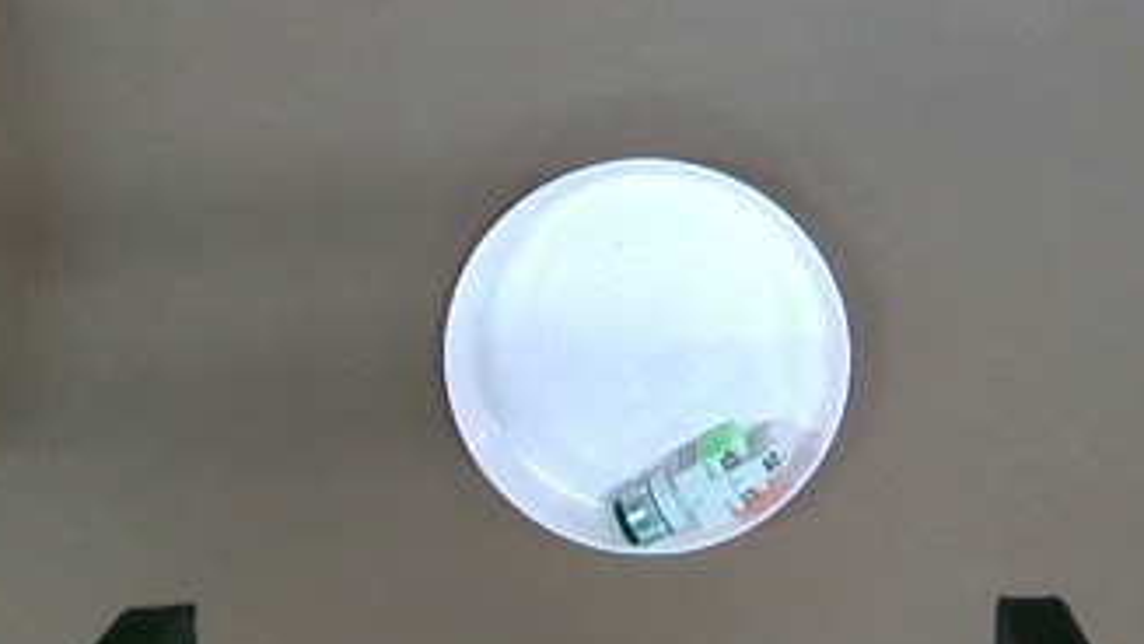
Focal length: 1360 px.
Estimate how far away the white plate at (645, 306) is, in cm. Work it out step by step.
True span ≈ 18.3 cm
Edge pixels: (507, 497), (786, 217)
Span in pixels = √((786 − 507)² + (497 − 217)²) = 395 px
Depth = focal length × true span ÷ span in pixels = 1360 × 18.3 ÷ 395 = 63.0 cm
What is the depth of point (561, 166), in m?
0.625
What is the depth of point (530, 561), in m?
0.646
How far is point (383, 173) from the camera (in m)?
0.627
